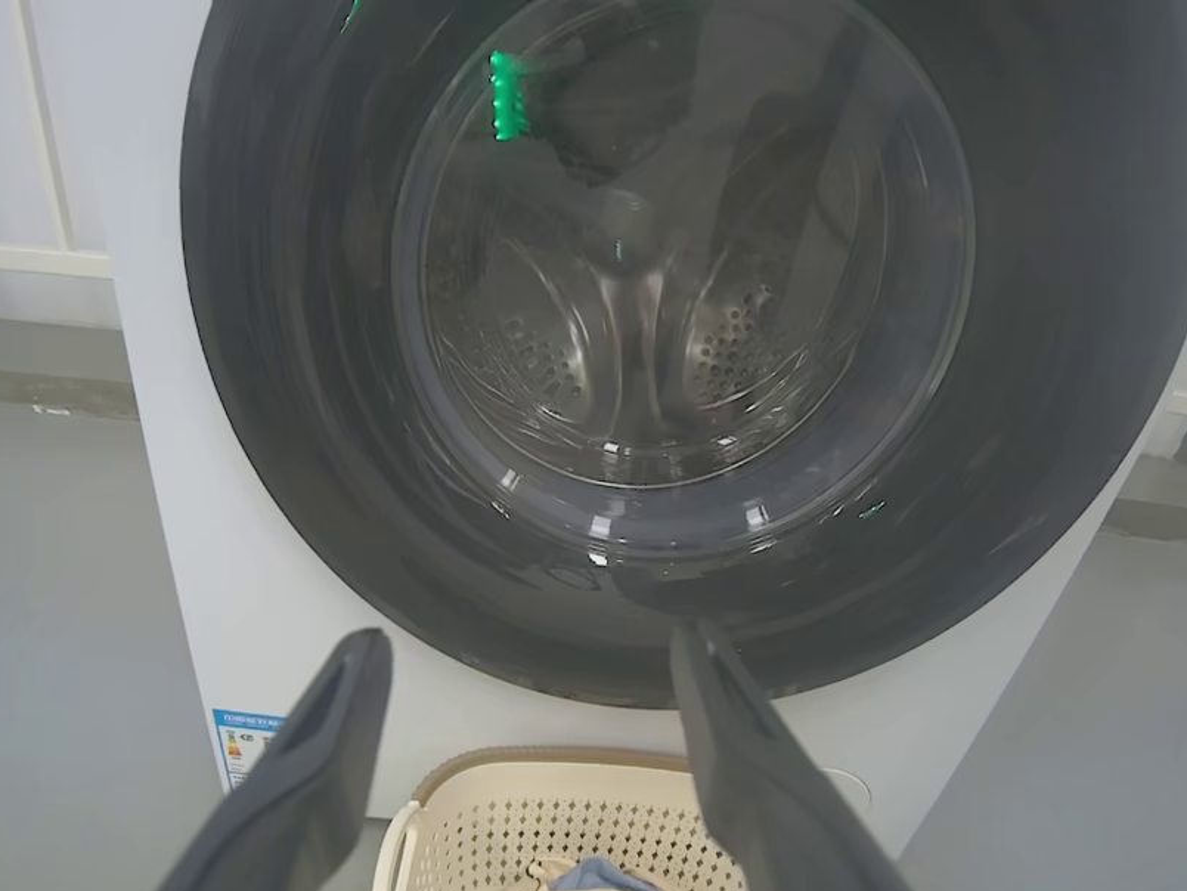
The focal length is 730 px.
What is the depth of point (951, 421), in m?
0.38
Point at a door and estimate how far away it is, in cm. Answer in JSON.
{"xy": [1084, 297], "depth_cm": 32.6}
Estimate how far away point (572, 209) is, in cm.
38.5
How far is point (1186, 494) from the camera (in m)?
1.23
